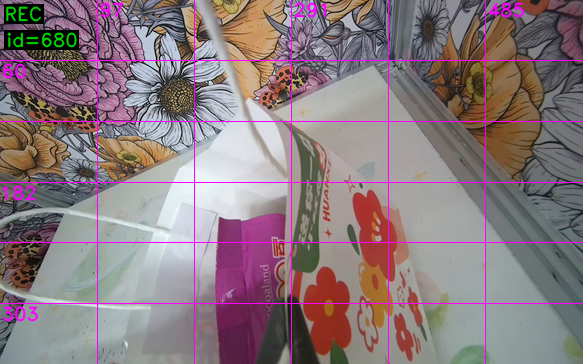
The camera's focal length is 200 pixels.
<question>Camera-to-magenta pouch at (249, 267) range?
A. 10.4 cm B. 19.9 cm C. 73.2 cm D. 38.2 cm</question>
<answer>B</answer>
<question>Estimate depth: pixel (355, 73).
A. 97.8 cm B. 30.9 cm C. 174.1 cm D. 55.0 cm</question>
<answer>D</answer>
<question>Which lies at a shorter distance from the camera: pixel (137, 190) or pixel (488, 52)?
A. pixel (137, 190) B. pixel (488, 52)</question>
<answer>B</answer>
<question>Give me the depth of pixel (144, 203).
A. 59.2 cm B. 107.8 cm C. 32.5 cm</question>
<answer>A</answer>
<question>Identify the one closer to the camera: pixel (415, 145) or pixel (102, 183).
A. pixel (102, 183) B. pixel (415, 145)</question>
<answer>B</answer>
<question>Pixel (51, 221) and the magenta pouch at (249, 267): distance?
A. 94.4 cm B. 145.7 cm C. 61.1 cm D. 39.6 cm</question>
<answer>A</answer>
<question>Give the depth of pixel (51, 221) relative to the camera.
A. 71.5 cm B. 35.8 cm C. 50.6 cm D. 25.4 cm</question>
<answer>A</answer>
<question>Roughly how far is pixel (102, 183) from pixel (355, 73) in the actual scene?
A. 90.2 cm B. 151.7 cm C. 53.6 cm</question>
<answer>A</answer>
